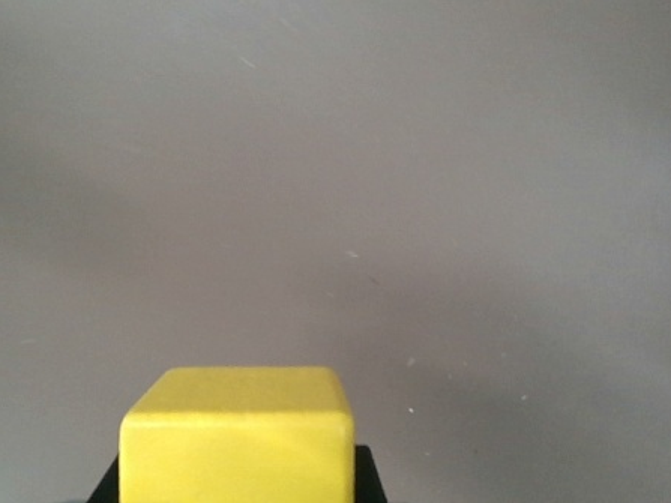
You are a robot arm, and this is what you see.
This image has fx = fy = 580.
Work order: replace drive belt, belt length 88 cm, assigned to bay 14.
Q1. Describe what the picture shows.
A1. A yellow block-shaped piece with black parts beside it sits at the bottom edge, in front of a plain grey surface with a few small pale specks.

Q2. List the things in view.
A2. Yellow block, black parts, grey surface, small specks

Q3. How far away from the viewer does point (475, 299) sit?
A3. I'd estimate 39.3 centimetres.

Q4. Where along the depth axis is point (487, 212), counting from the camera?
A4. Point (487, 212) sits about 38.0 centimetres away.

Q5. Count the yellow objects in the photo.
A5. There is one yellow object.

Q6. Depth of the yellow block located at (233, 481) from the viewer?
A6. Depth: 11.9 centimetres.

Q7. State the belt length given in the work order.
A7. The belt length is 88 cm.

